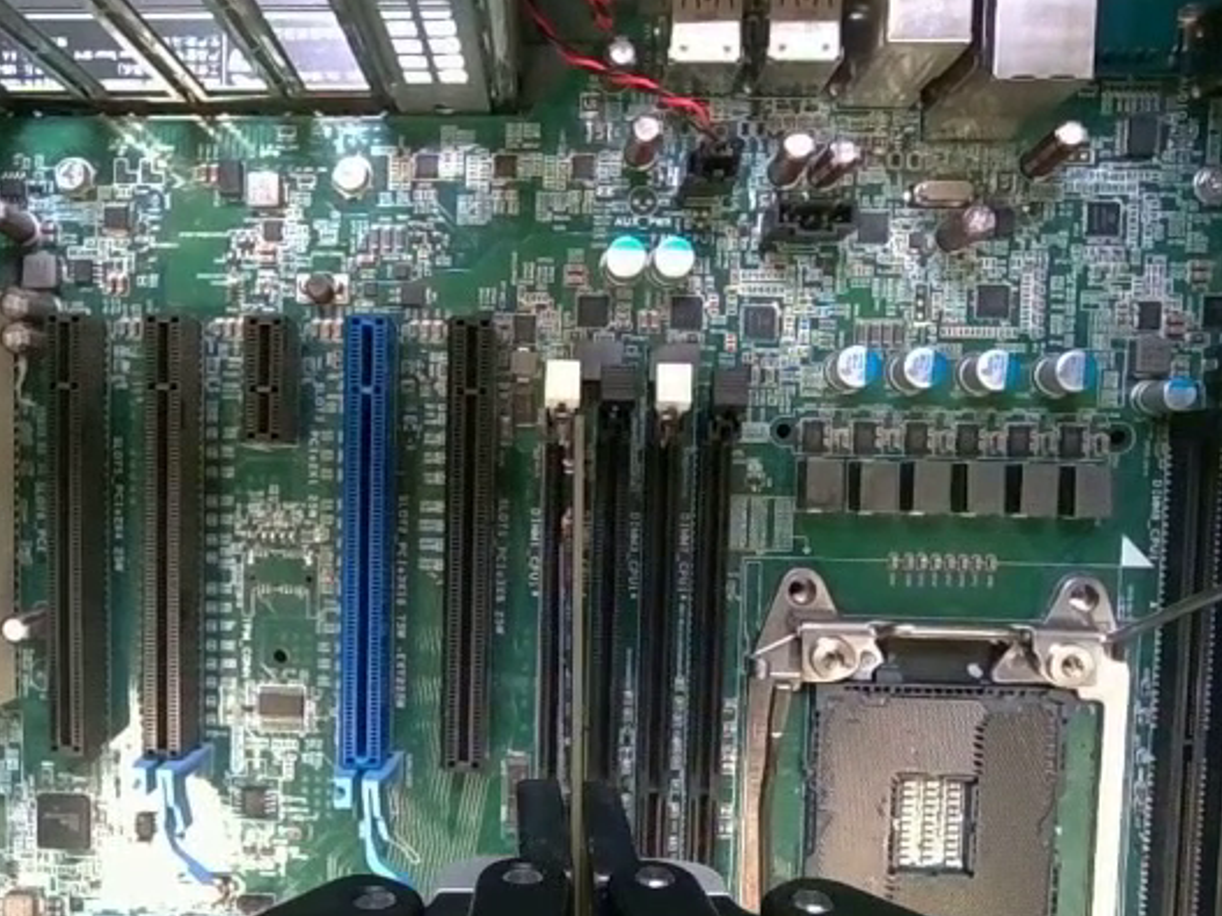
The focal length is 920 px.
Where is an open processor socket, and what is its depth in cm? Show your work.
Position in the image: (942, 778)
Edges: (742, 767), (1122, 781)
Size in pixels = sqrt((1122 - 742)^2 + (781 - 767)^2) = 380 px
Real size ≈ 7.7 cm
Distance = focal length * real size / size in pixels = 920 * 7.7 / 380 = 18.6 cm
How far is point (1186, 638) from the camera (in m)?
0.18
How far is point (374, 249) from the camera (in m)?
0.19
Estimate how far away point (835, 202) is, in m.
0.17
